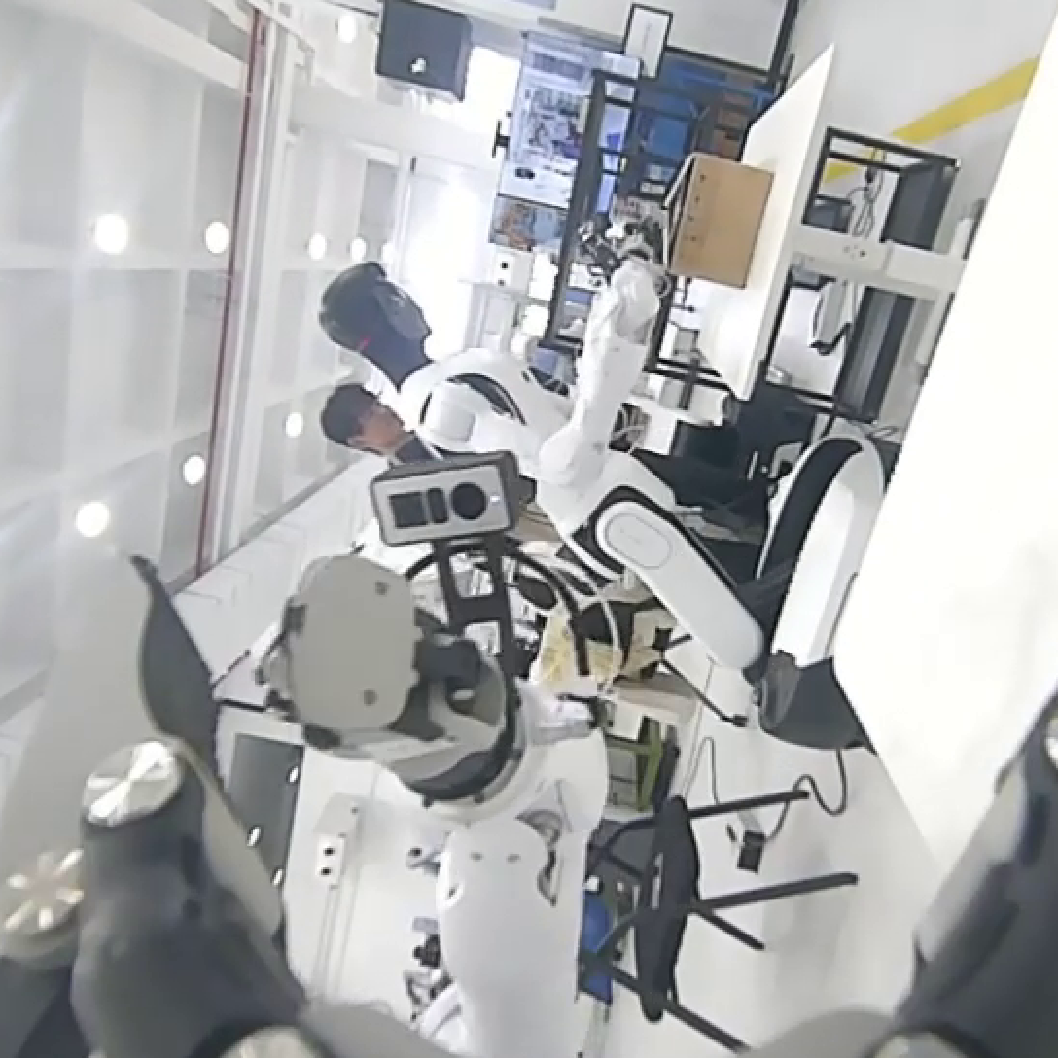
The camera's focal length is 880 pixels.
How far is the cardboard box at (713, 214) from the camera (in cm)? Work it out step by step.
True size ≈ 21.7 cm
Edge pixels: (699, 277), (727, 160)
Apparent size = √((727 − 699)² + (277 − 160)²) = 120 px
Distance = focal length × true size ÷ apparent size = 880 × 21.7 ÷ 120 = 159.1 cm
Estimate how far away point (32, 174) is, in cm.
385.2
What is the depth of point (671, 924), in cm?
230.6
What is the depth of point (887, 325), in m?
2.376
